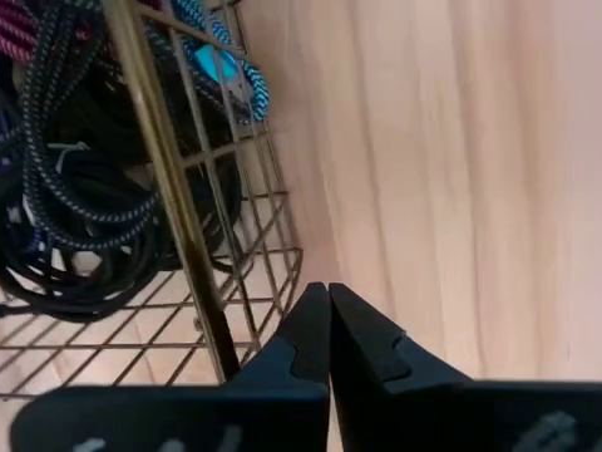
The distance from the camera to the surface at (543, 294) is 17.4cm.
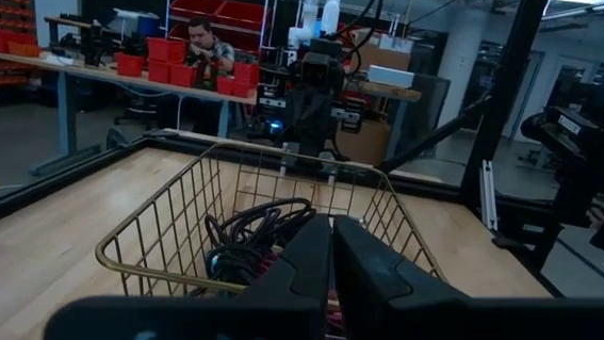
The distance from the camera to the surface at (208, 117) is 311.3cm.
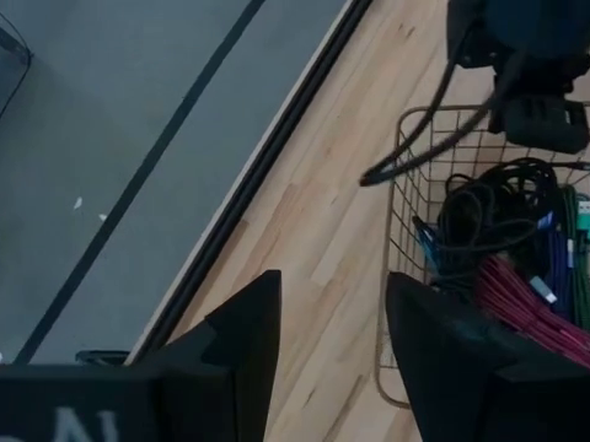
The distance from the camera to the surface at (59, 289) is 168.1cm.
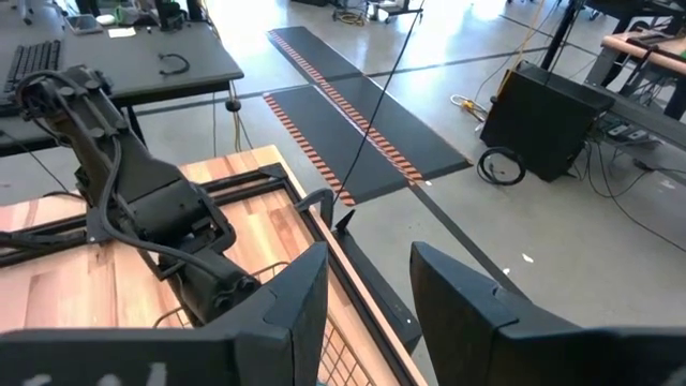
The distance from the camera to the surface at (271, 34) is 388.0cm.
